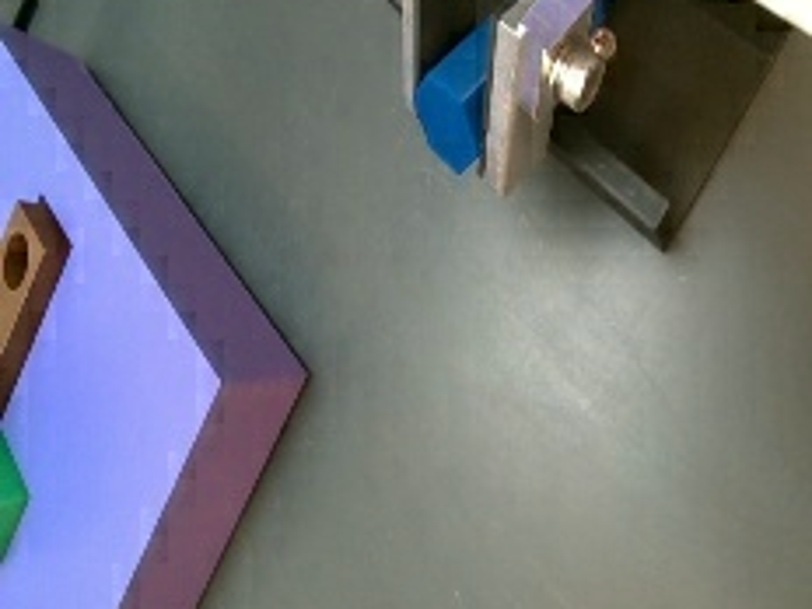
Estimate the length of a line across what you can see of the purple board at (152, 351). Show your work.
Actual span ≈ 11.7 cm
Opposite edges: (33, 351), (288, 351)
Apparent span = 288 - 33 = 255 px
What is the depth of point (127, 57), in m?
0.322
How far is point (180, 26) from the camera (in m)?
0.305
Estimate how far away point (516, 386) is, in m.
0.206
